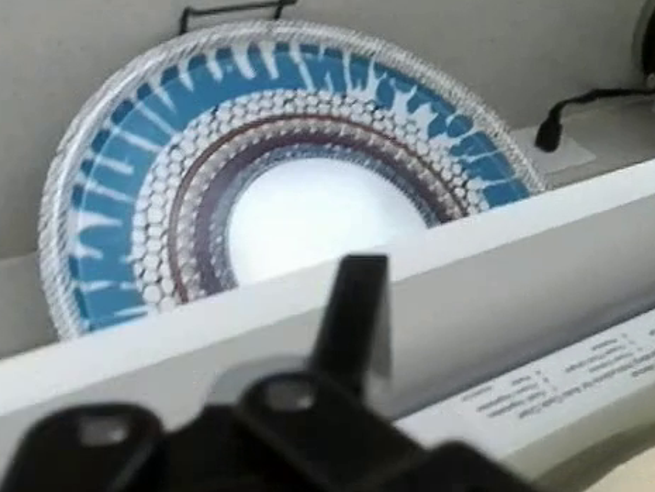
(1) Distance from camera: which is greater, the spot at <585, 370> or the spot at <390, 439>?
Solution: the spot at <585, 370>
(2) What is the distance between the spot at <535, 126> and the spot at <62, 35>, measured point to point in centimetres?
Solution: 53.8 centimeters
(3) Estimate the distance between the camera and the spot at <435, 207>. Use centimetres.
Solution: 85.7 centimeters
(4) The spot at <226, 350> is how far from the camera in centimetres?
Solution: 30.5 centimeters
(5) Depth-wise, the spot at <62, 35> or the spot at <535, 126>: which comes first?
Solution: the spot at <62, 35>
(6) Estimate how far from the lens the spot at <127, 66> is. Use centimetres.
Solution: 80.8 centimeters
